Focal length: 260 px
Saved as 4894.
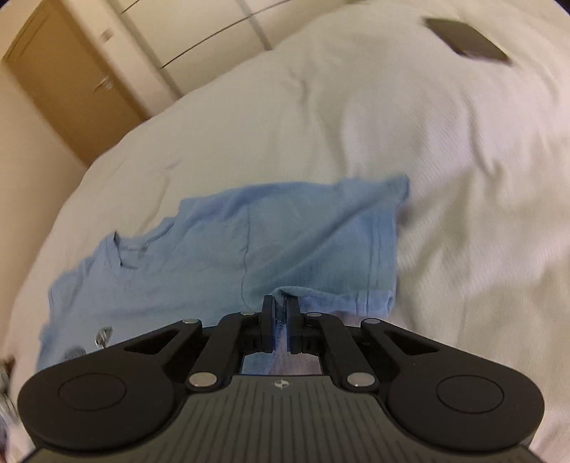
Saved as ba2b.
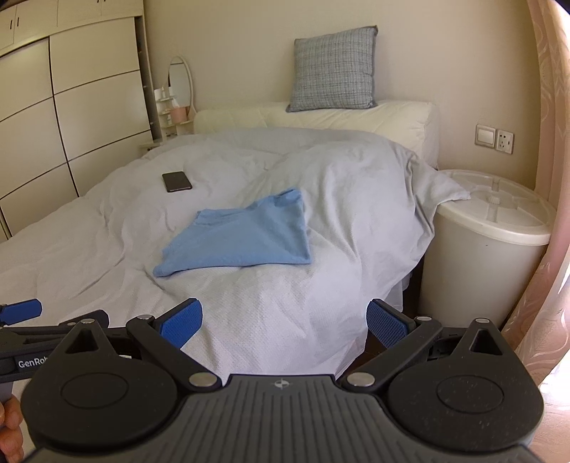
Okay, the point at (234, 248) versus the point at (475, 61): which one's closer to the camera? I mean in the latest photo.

the point at (234, 248)

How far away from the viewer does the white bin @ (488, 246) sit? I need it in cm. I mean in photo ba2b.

roughly 48.6 cm

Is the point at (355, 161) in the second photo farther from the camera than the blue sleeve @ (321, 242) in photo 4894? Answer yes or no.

yes

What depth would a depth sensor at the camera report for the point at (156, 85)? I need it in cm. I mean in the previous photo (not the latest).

roughly 165.1 cm

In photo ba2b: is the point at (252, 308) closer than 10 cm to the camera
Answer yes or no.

no

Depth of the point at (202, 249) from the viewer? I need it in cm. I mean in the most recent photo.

roughly 49.8 cm

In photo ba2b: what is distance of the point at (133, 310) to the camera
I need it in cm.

roughly 38.2 cm

